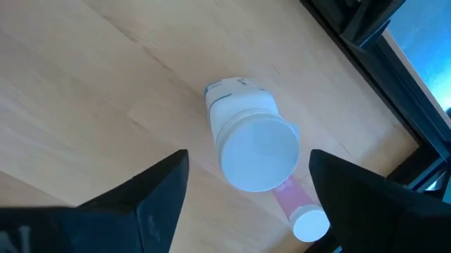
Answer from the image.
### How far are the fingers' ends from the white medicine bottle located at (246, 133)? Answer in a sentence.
The gap between the jaw tips and the white medicine bottle located at (246, 133) is about 1.6 centimeters.

